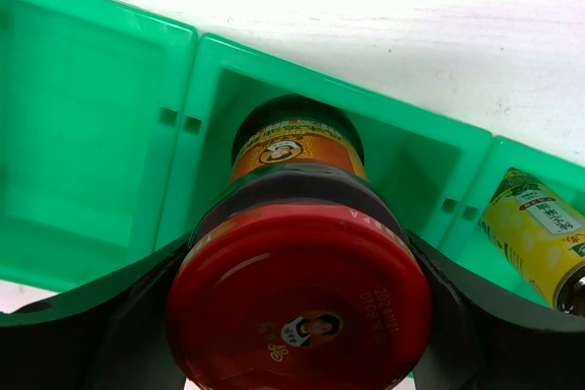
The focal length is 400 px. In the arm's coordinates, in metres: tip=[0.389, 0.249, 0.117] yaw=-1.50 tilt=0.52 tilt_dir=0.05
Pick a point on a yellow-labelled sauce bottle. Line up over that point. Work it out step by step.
Yellow-labelled sauce bottle: at (579, 269)
Spot straight below the gripper: (304, 238)
Error right in the image ≈ 0.108 m
Error up in the image ≈ -0.014 m
Image right, in the arm's axes = (cos(yaw), sin(yaw)) = (cos(-1.50), sin(-1.50)) = (0.071, -0.997)
Image up, in the arm's axes = (-sin(yaw), cos(yaw)) = (0.997, 0.071)
Move = error right × image right + error up × image up = 0.108 × (0.071, -0.997) + (-0.014) × (0.997, 0.071) = (-0.006, -0.109) m
Target = tip + move = (0.389, 0.249) + (-0.006, -0.109) = (0.383, 0.140) m
Distance to move = √((-0.006)² + (-0.109)²) = 0.109 m
Lined up already (within 0.02 m)? 0.109 ≥ 0.02, so no
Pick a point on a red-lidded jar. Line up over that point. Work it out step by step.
Red-lidded jar: at (299, 304)
Spot straight below the gripper: (304, 238)
Error right in the image ≈ 0.001 m
Error up in the image ≈ 0.013 m (measured parallel to the ground, though from here the point appears below the landing spot)
Image right, in the arm's axes = (cos(yaw), sin(yaw)) = (cos(-1.50), sin(-1.50)) = (0.071, -0.997)
Image up, in the arm's axes = (-sin(yaw), cos(yaw)) = (0.997, 0.071)
Move = error right × image right + error up × image up = 0.001 × (0.071, -0.997) + 0.013 × (0.997, 0.071) = (0.013, 0.000) m
Target = tip + move = (0.389, 0.249) + (0.013, 0.000) = (0.402, 0.249) m
Distance to move = √(0.013² + 0.000²) = 0.013 m
Lined up already (within 0.02 m)? 0.013 < 0.02, so yes
